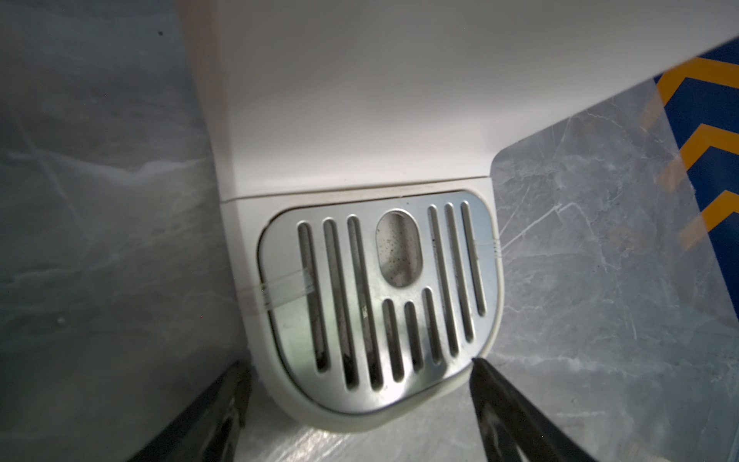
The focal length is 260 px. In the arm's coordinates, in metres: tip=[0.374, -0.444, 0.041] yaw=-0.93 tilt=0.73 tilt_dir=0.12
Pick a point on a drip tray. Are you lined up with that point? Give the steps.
Drip tray: pixel (388, 323)
Going straight down, the gripper lands at: (362, 373)
Gap right in the image ≈ 0.008 m
Gap up in the image ≈ 0.016 m
Image right, in the arm's axes = (cos(yaw), sin(yaw)) = (cos(-0.93), sin(-0.93)) = (0.598, -0.802)
Image up, in the arm's axes = (-sin(yaw), cos(yaw)) = (0.802, 0.598)
Move = gap right × image right + gap up × image up = 0.008 × (0.598, -0.802) + 0.016 × (0.802, 0.598) = (0.018, 0.003) m
Target = tip + move = (0.374, -0.444) + (0.018, 0.003) = (0.392, -0.441) m
Distance to move = √(0.018² + 0.003²) = 0.018 m
Lined up (within 0.02 m)? 0.018 < 0.02, so yes
